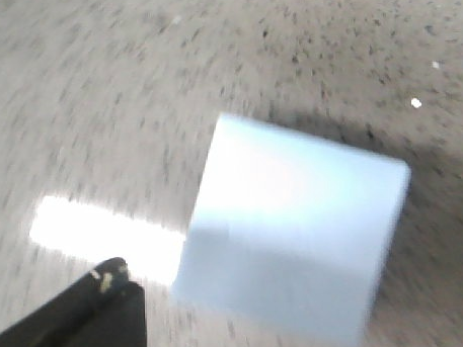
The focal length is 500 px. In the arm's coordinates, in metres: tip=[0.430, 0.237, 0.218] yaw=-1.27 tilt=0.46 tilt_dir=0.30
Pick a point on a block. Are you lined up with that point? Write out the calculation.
Block: pixel (293, 236)
Going straight down, the gripper lands at: (307, 272)
Error right in the image: about -0.004 m
Error up in the image: about 0.011 m
Image right, in the arm's axes = (cos(yaw), sin(yaw)) = (cos(-1.27), sin(-1.27)) = (0.296, -0.955)
Image up, in the arm's axes = (-sin(yaw), cos(yaw)) = (0.955, 0.296)
Move = error right * image right + error up * image up = -0.004 * (0.296, -0.955) + 0.011 * (0.955, 0.296) = (0.009, 0.007) m
Goal = tip + move = (0.430, 0.237) + (0.009, 0.007) = (0.439, 0.244) m
Length of the move = sqrt(0.009^2 + 0.007^2) = 0.011 m
Lined up (within 0.02 m)? 0.011 < 0.02, so yes
